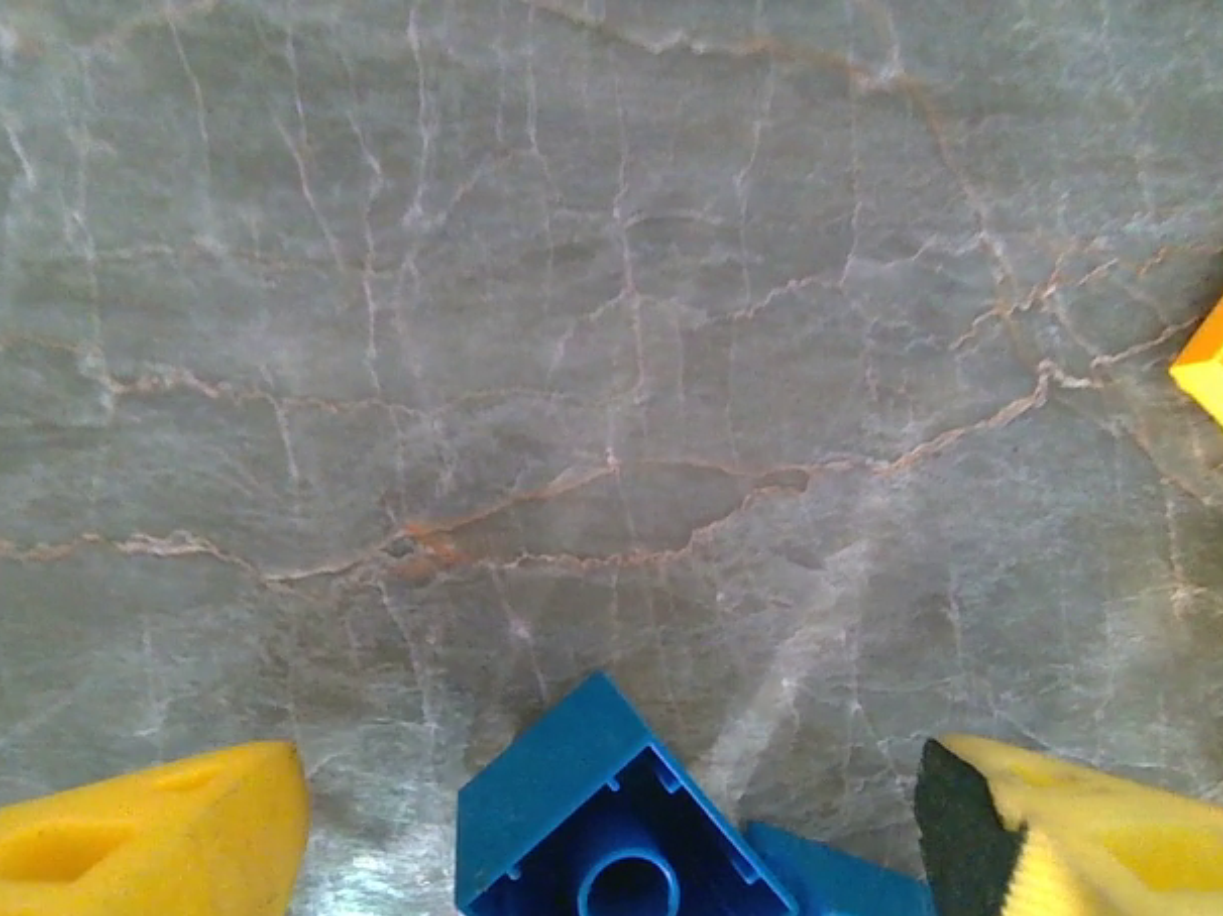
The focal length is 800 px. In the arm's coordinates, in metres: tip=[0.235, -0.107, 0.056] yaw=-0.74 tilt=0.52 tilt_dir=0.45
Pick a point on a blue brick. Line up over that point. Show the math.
Blue brick: pixel (614, 848)
Where the gripper would land: (579, 738)
Gap right in the picture ≈ 0.002 m
Gap up in the picture ≈ -0.011 m
Picture right, in the arm's axes = (cos(yaw), sin(yaw)) = (cos(-0.74), sin(-0.74)) = (0.738, -0.674)
Picture up, in the arm's axes = (-sin(yaw), cos(yaw)) = (0.674, 0.738)
Move = gap right × picture right + gap up × picture up = 0.002 × (0.738, -0.674) + (-0.011) × (0.674, 0.738) = (-0.006, -0.009) m
Goal = tip + move = (0.235, -0.107) + (-0.006, -0.009) = (0.229, -0.116) m
Distance to move = √((-0.006)² + (-0.009)²) = 0.011 m
Already lined up (within 0.02 m)? 0.011 < 0.02, so yes
